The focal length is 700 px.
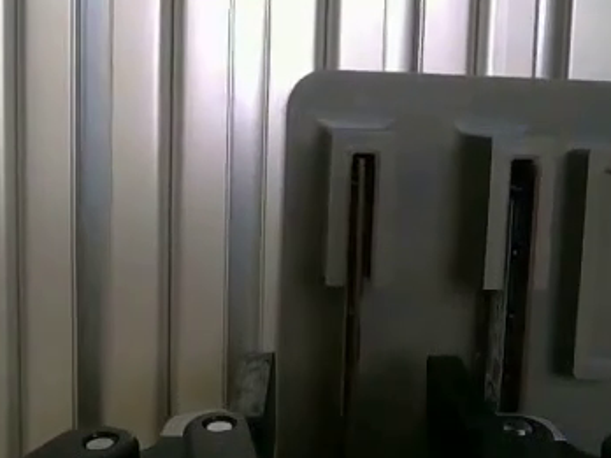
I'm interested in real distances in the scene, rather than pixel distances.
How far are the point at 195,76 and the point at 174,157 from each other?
2.1 centimetres

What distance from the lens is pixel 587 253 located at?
0.563 feet

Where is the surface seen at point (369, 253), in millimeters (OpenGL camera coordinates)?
(15, -6, -164)

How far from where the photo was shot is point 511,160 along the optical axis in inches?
6.11

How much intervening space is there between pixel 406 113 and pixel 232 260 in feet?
0.19

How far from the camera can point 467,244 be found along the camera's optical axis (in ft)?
0.58

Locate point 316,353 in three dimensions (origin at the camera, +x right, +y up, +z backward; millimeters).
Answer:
(3, -32, -181)

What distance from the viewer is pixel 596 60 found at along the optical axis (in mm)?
180

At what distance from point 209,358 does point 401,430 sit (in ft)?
0.18

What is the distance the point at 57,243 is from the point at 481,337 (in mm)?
113

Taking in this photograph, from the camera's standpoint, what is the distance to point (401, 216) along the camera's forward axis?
0.17 meters

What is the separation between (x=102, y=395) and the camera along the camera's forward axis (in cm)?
18.7

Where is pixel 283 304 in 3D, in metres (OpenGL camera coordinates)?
(-0.006, -0.019, -0.180)

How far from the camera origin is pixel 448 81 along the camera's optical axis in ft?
0.56

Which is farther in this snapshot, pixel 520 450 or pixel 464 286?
pixel 464 286

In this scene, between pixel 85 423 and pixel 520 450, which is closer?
pixel 520 450

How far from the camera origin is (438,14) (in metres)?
0.18

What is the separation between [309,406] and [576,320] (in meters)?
0.07

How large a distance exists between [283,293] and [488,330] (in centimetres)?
5.3

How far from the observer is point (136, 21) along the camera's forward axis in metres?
0.17

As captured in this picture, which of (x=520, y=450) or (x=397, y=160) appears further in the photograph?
(x=397, y=160)
